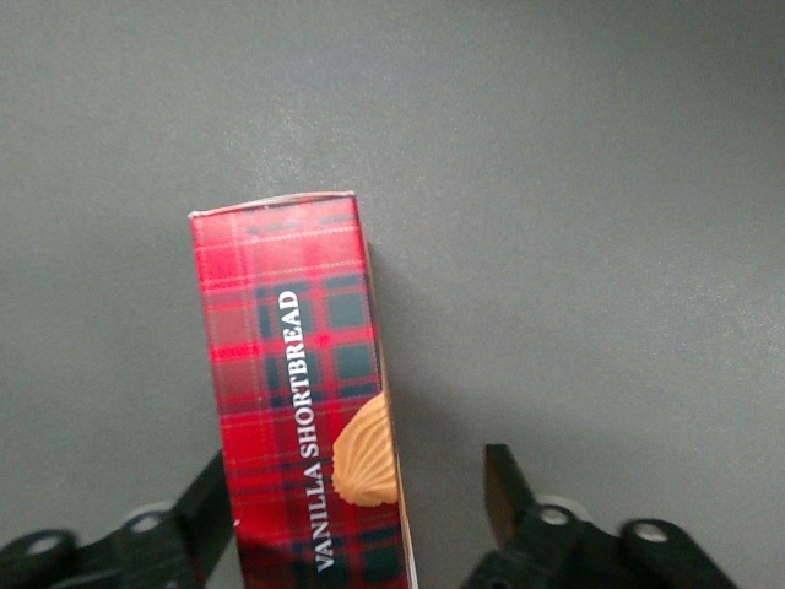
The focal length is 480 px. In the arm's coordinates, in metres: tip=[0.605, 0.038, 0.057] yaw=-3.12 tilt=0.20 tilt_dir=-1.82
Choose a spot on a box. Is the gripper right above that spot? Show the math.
Box: at (296, 331)
Where the gripper would land: (360, 453)
Offset right in the image ≈ -0.013 m
Offset up in the image ≈ 0.043 m
Image right, in the arm's axes = (cos(yaw), sin(yaw)) = (cos(-3.12), sin(-3.12)) = (-1.000, -0.022)
Image up, in the arm's axes = (-sin(yaw), cos(yaw)) = (0.022, -1.000)
Move = offset right · image right + offset up · image up = -0.013 · (-1.000, -0.022) + 0.043 · (0.022, -1.000) = (0.014, -0.043) m
Goal = tip + move = (0.605, 0.038) + (0.014, -0.043) = (0.619, -0.005) m
Distance to move = √(0.014² + (-0.043)²) = 0.045 m
Lined up (within 0.02 m)? 0.045 ≥ 0.02, so no
